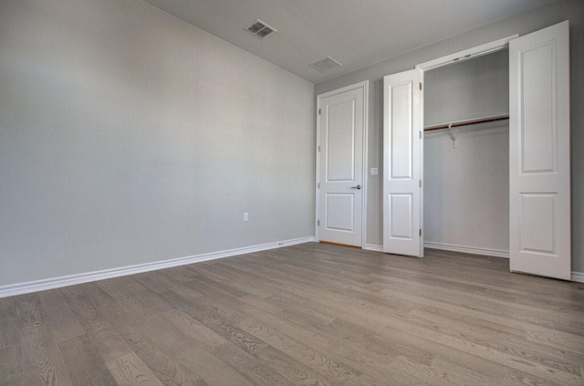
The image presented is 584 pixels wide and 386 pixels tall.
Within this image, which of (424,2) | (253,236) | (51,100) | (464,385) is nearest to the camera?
(464,385)

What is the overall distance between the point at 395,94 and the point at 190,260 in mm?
3436

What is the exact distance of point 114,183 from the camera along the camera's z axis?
2.60 metres

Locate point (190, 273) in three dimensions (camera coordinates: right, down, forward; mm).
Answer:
(-1022, 807, 2752)

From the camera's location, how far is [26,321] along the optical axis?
66.2 inches

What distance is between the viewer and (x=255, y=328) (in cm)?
161

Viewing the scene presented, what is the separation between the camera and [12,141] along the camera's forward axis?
2.11 metres

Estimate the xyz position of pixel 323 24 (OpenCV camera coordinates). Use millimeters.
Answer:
(365, -1957, 3176)

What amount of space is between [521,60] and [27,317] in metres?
4.72

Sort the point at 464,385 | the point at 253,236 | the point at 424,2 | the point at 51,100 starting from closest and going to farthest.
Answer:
the point at 464,385 < the point at 51,100 < the point at 424,2 < the point at 253,236

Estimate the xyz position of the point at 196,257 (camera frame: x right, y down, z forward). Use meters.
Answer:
(-1.11, 0.76, 3.20)

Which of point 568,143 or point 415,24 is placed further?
point 415,24

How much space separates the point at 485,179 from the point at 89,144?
4720mm

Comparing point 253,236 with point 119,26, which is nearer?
point 119,26

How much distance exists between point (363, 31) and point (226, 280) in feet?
10.6

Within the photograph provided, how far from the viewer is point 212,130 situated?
3377 millimetres

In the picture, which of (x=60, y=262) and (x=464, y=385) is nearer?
(x=464, y=385)

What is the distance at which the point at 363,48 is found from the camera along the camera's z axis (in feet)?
12.1

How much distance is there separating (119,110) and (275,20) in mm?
1935

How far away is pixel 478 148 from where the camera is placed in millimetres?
3879

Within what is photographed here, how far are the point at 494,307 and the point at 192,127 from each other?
10.7 feet

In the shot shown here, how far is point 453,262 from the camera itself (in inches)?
130

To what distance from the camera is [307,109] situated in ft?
15.7
